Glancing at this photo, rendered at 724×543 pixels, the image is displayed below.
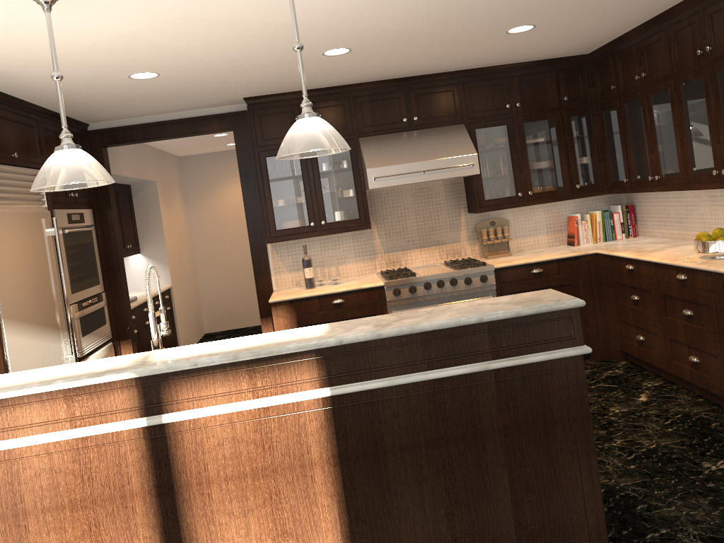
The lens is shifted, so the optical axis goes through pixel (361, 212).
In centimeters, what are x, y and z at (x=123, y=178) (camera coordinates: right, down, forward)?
(-248, -35, 648)

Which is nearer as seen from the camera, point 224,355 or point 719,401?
point 224,355

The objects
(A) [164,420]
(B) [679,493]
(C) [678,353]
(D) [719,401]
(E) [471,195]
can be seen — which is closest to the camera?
(A) [164,420]

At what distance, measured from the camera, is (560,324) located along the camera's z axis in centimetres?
243

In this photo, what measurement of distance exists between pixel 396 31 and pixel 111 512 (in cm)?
294

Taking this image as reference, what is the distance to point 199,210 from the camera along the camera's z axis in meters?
9.04

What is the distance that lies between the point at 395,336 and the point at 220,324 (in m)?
7.14

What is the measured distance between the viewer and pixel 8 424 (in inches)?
89.5

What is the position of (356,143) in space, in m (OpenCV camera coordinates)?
(-0.05, -0.59, 5.37)

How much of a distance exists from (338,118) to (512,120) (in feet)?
5.02

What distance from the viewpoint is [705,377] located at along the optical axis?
3.95m

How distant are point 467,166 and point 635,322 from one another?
176 centimetres

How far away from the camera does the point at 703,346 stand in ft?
12.8

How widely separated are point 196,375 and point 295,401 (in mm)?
379

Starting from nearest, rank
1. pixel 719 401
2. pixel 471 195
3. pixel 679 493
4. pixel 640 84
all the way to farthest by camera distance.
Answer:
pixel 679 493
pixel 719 401
pixel 640 84
pixel 471 195

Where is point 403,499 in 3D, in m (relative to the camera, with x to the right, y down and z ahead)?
(0.16, 1.10, 2.39)

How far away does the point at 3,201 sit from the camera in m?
3.87

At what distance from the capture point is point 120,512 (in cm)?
230

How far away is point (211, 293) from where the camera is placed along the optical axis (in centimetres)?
906

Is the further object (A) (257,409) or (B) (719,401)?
(B) (719,401)

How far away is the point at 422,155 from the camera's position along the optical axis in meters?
5.16

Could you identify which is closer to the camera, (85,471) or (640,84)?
(85,471)

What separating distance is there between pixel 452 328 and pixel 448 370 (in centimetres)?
16
